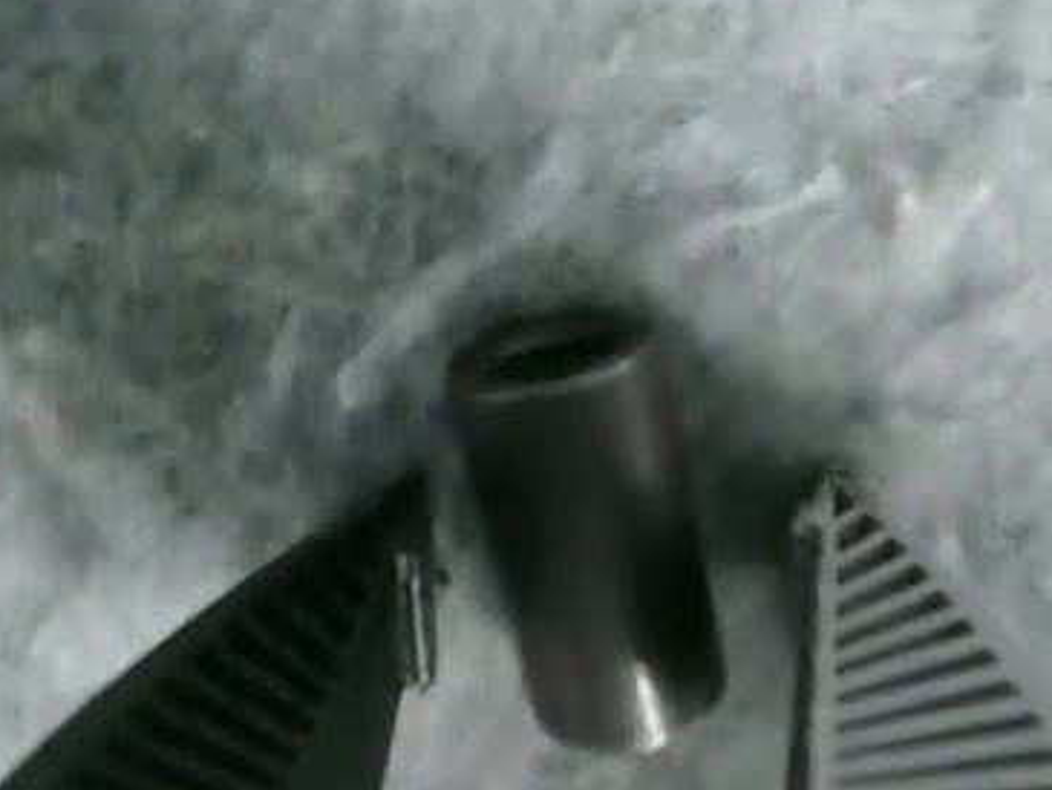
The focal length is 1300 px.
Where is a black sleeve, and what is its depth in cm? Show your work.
Position in the image: (589, 517)
Edge pixels: (537, 319), (656, 746)
Size in the image = √((656 − 537)² + (746 − 319)²) = 443 px
Real size ≈ 3.5 cm
Distance from the camera = focal length × real size / size in the image = 1300 × 3.5 / 443 = 10.3 cm
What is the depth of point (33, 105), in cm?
10.0
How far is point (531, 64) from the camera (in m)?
0.101
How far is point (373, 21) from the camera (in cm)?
9.9
